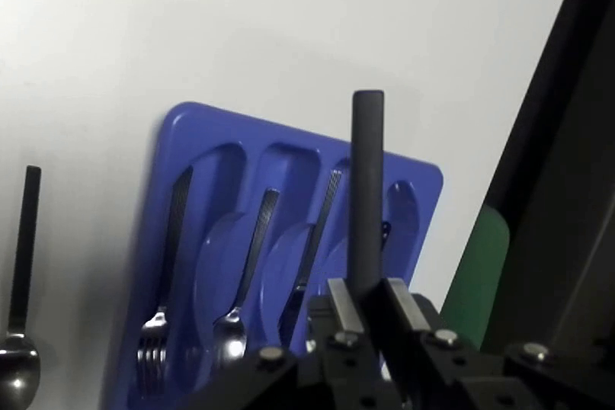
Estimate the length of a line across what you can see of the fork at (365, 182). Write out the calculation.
Actual span ≈ 6.3 cm
Edge pixels: (364, 297), (366, 90)
Span in pixels = sqrt((366 - 364)^2 + (297 - 90)^2) = 207 px
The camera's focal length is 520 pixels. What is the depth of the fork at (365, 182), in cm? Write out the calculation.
Distance from the camera = focal length * actual span / span in pixels = 520 * 6.3 / 207 = 15.8 cm
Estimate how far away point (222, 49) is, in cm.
40.4
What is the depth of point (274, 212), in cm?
47.2
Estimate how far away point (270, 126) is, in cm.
39.5
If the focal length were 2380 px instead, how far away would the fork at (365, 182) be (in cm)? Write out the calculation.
Distance from the camera = focal length * actual span / span in pixels = 2380 * 6.3 / 207 = 72.4 cm
